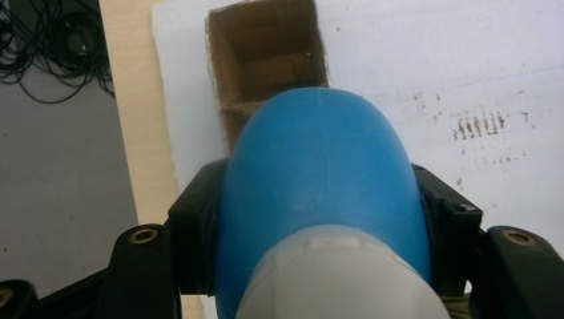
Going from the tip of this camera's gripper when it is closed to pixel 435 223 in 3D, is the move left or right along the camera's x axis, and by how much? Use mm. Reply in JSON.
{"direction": "right", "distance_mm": 33}

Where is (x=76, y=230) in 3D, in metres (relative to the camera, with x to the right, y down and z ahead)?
(-0.869, 0.299, 1.208)

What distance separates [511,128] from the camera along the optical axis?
407 mm

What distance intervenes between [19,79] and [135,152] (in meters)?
1.17

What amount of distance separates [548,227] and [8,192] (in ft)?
5.75

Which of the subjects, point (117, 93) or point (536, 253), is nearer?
point (536, 253)

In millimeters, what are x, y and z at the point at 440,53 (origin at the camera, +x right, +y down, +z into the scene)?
(227, -152, 411)

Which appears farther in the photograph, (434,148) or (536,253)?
(434,148)

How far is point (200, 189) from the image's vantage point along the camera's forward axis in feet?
0.28

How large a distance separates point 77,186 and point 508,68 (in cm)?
144.1

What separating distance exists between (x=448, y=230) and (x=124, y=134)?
0.51m

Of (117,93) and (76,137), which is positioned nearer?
(117,93)

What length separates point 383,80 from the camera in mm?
418

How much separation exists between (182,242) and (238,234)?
0.048 feet

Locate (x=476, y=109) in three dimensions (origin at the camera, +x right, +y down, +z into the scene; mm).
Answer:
(278, -72, 410)

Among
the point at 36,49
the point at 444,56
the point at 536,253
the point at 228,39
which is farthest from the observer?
the point at 36,49

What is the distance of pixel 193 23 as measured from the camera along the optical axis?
17.34 inches

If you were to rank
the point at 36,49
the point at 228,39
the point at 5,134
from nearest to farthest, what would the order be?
the point at 228,39, the point at 36,49, the point at 5,134

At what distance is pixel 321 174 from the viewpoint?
2.89 inches

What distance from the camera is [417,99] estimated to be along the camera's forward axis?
1.363 feet

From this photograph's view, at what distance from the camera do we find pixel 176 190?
465 mm

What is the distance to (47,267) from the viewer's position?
1225 mm

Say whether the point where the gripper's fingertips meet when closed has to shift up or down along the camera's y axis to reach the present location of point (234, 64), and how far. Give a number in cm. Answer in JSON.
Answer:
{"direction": "up", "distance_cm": 12.4}

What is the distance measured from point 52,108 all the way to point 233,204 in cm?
147.8

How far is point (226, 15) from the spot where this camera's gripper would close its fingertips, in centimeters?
23.4

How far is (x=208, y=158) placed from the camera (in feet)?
1.45

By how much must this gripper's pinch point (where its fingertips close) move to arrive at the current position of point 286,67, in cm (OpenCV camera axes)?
(-0.3, -14.3, 30.9)
